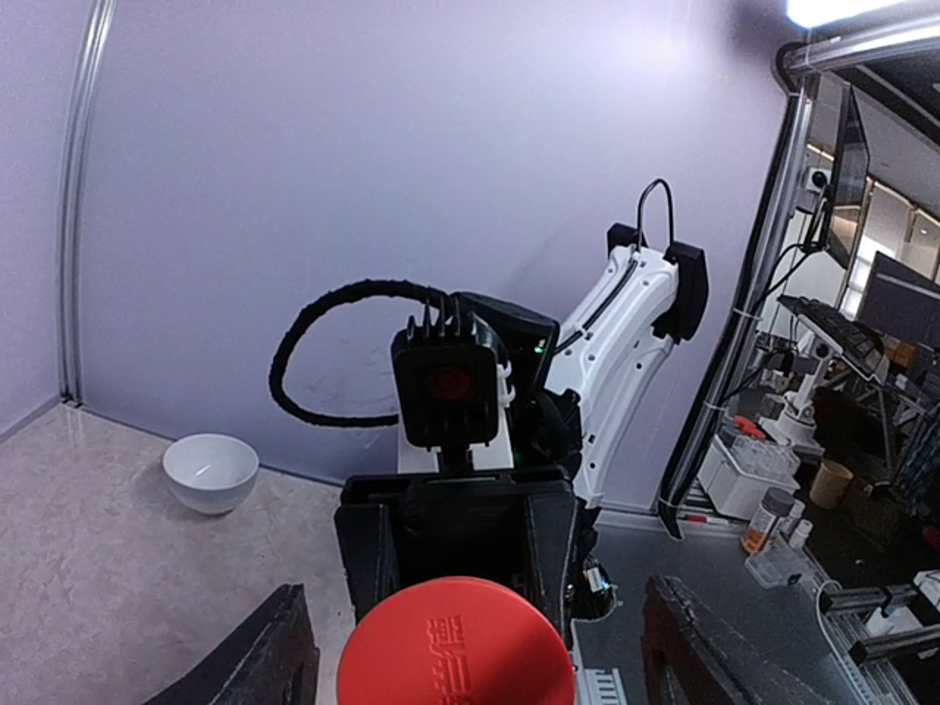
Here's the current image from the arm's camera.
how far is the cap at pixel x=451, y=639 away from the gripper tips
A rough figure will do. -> My estimate: 1 cm.
